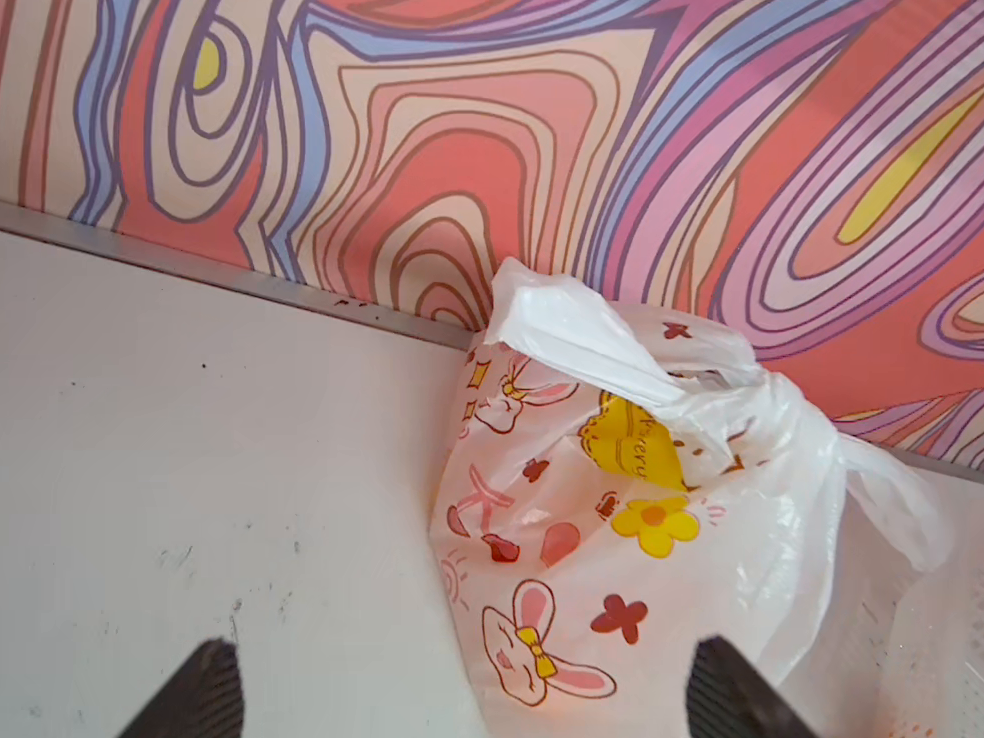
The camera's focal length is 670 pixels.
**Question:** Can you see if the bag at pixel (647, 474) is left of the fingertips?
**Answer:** no

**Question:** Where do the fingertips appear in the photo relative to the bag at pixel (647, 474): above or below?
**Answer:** below

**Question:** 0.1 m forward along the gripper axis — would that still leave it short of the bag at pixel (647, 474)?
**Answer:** yes

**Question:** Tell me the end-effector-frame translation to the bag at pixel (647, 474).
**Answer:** 0.093 m right / 0.133 m down / 0.199 m forward

